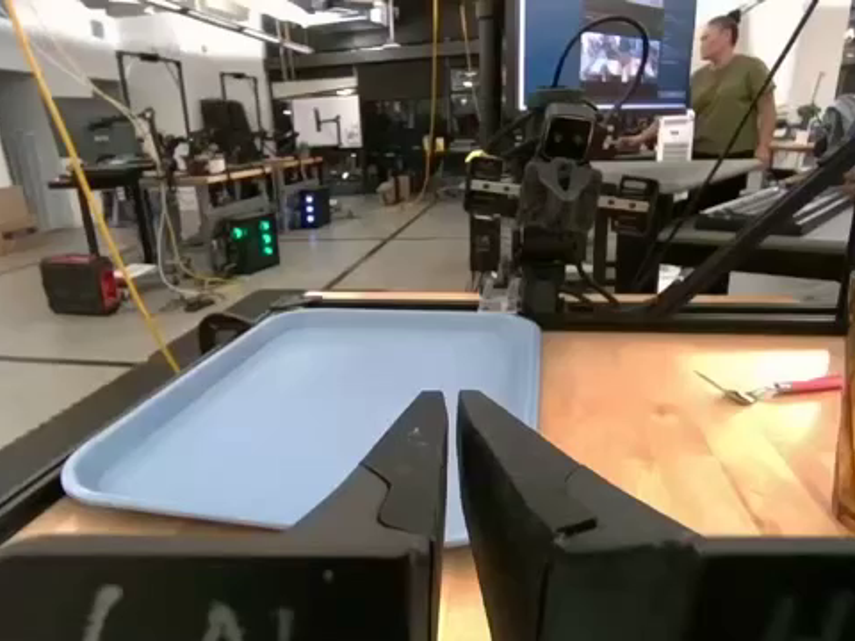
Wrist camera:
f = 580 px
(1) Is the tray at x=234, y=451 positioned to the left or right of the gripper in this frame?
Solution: That's left.
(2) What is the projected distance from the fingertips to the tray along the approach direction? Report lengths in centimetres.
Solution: Looks like 32.9 cm.
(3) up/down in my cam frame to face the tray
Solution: I'd say down.
